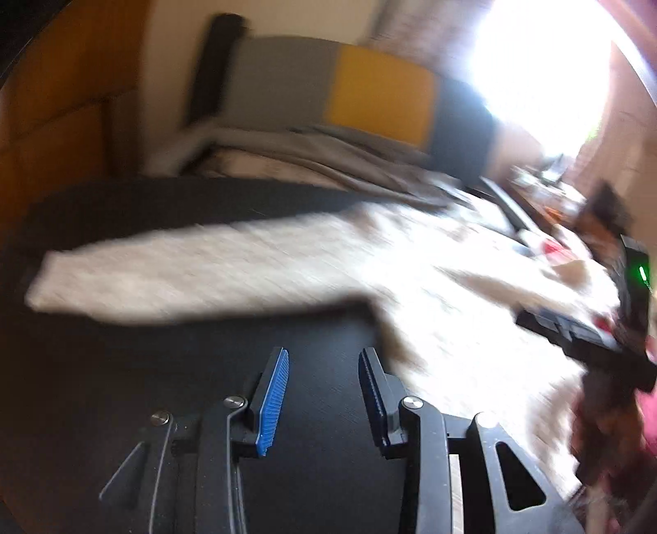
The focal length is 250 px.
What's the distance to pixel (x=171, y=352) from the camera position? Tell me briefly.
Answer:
Somewhere near 177 millimetres.
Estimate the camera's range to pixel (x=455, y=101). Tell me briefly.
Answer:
Pixel (x=455, y=101) sits about 702 millimetres away.
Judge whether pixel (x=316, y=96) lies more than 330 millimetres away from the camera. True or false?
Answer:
true
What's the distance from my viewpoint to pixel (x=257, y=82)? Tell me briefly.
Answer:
Maybe 626 millimetres.
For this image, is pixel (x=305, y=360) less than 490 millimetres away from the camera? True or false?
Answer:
true
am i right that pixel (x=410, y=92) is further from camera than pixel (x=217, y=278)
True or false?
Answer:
true
